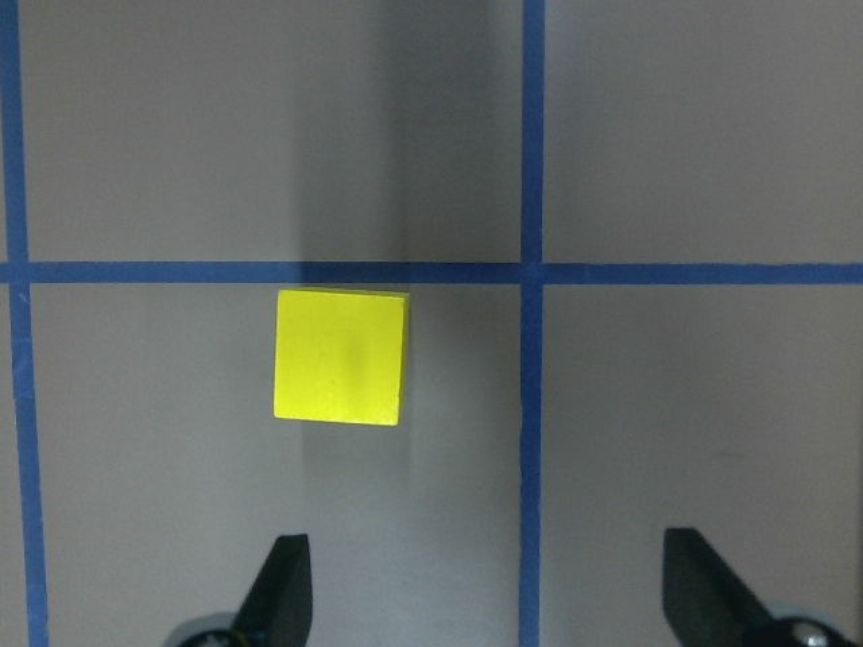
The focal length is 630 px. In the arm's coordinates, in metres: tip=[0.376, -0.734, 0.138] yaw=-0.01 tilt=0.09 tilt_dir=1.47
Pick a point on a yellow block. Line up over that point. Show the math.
Yellow block: at (340, 337)
Where the gripper would land: (461, 439)
Offset right in the image ≈ -0.049 m
Offset up in the image ≈ 0.052 m
Image right, in the arm's axes = (cos(yaw), sin(yaw)) = (cos(-0.01), sin(-0.01)) = (1.000, -0.010)
Image up, in the arm's axes = (-sin(yaw), cos(yaw)) = (0.010, 1.000)
Move = offset right × image right + offset up × image up = -0.049 × (1.000, -0.010) + 0.052 × (0.010, 1.000) = (-0.048, 0.052) m
Target = tip + move = (0.376, -0.734) + (-0.048, 0.052) = (0.328, -0.682) m
Distance to move = √((-0.048)² + 0.052²) = 0.071 m
Already lined up (within 0.02 m)? 0.071 ≥ 0.02, so no
